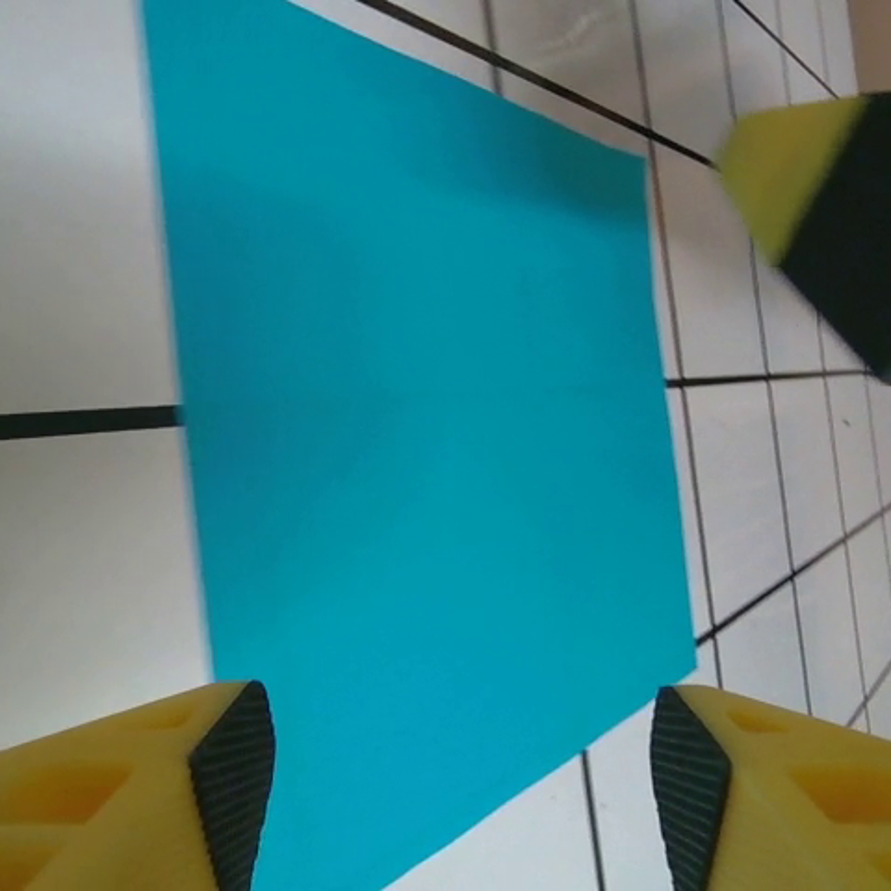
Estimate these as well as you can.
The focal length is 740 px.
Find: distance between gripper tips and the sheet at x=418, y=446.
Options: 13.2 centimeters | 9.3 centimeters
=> 9.3 centimeters
